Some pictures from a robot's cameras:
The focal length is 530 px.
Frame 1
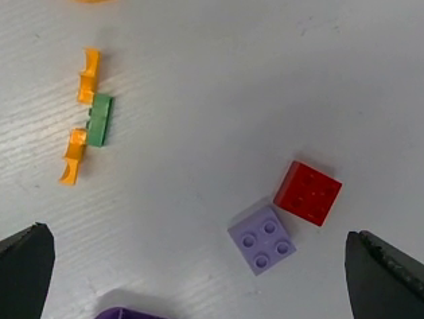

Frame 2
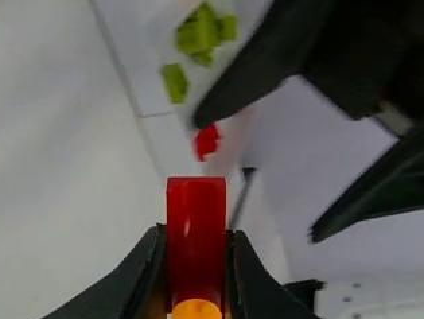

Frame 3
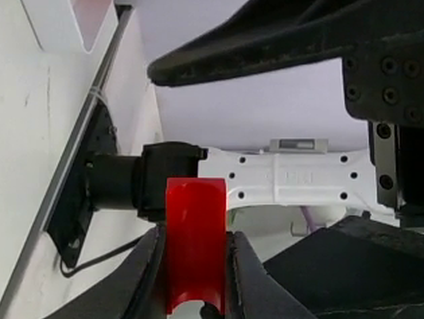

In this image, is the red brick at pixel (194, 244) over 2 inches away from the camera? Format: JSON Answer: {"value": true}
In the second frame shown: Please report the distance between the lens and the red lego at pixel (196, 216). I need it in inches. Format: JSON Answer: {"value_in": 5.4}
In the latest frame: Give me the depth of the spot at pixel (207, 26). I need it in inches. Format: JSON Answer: {"value_in": 30.4}
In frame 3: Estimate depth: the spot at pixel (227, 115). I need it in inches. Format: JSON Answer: {"value_in": 35.4}
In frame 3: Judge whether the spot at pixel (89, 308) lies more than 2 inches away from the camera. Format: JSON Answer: {"value": true}
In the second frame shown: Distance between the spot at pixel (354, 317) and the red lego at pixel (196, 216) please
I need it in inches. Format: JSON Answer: {"value_in": 17.9}
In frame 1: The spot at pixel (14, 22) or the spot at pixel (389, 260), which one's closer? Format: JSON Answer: {"value": "spot at pixel (389, 260)"}
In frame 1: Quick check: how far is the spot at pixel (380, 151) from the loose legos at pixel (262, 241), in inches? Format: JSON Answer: {"value_in": 4.0}
